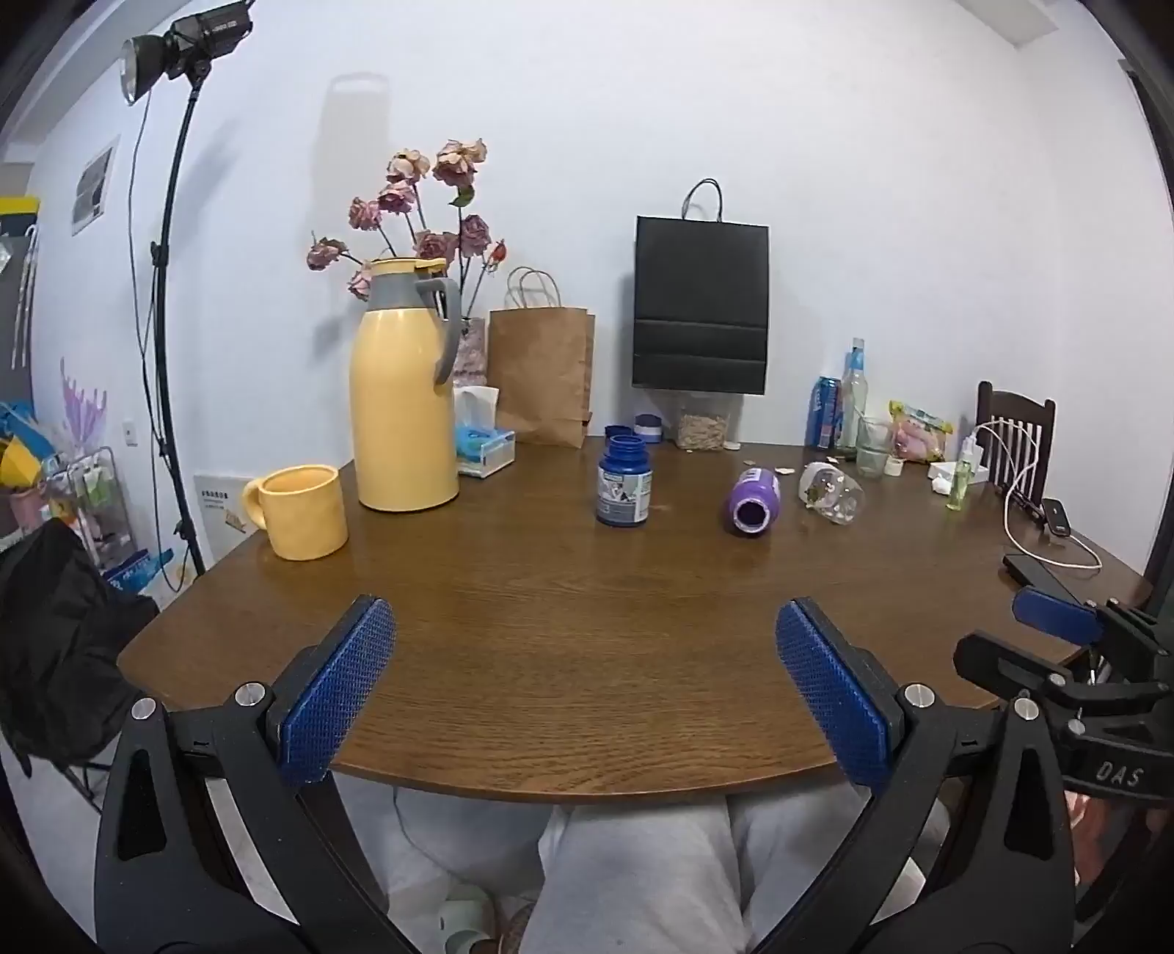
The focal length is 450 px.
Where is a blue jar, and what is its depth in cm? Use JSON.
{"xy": [625, 472], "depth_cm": 50.4}
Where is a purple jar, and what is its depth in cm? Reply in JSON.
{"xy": [752, 505], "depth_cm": 50.0}
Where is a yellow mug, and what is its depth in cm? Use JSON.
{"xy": [295, 505], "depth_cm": 37.8}
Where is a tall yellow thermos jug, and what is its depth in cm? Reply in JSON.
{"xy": [405, 352], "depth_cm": 47.5}
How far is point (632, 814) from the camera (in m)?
0.279
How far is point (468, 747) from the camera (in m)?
0.222
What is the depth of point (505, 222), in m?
0.819
